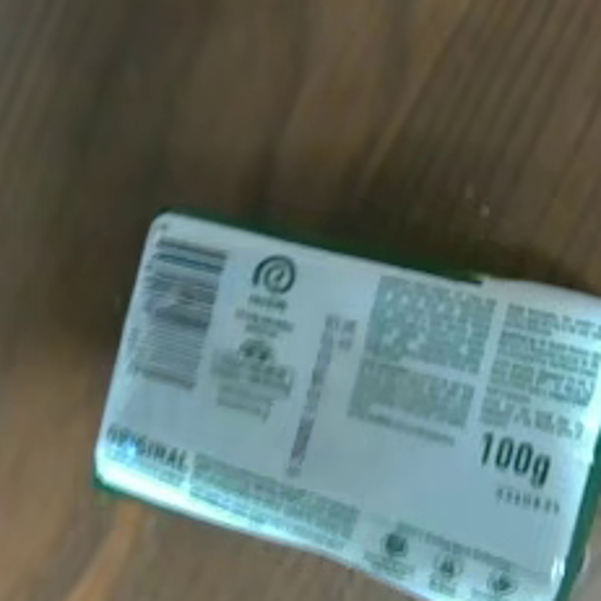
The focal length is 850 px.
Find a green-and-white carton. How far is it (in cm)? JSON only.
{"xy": [370, 407], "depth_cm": 13.9}
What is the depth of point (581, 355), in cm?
12.8
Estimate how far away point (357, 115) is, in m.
0.171
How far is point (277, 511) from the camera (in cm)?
14.5
